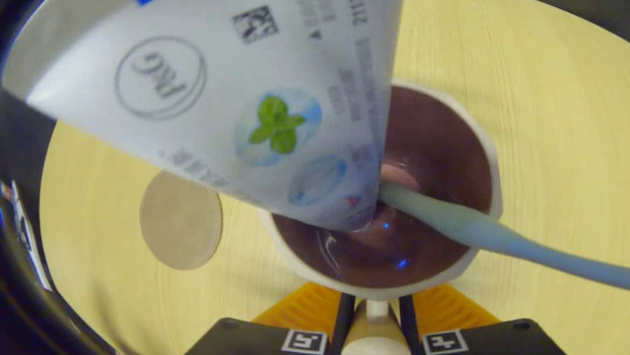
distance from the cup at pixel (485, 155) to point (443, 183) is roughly 1.5 inches
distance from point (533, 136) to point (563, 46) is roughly 6.3 inches
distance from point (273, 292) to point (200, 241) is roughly 2.7 inches
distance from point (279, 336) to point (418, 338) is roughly 1.8 inches
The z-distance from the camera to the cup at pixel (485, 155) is 3.2 inches.
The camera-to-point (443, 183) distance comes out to 4.6 inches.
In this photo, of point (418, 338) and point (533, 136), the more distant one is point (533, 136).
